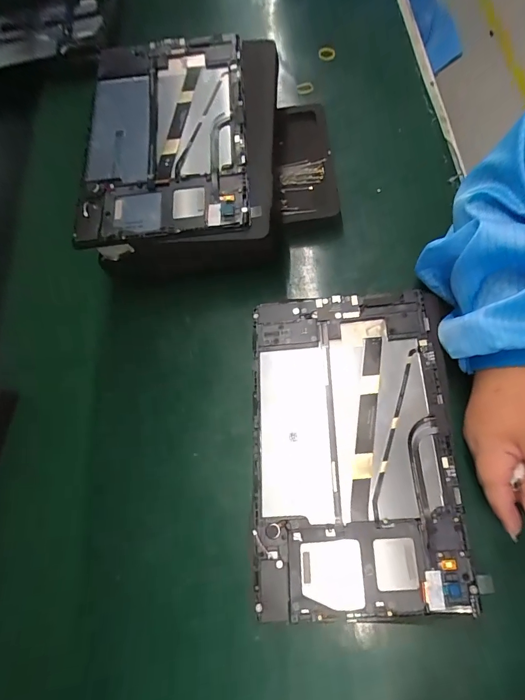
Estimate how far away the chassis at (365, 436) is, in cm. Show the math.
Edges: (367, 295), (365, 622)
Real span ≈ 25.4 cm
Span in pixels = √((367 − 365)² + (622 − 295)²) = 327 px
Focal length ≈ 380 px
Depth = focal length × real span ÷ span in pixels = 380 × 25.4 ÷ 327 = 29.5 cm
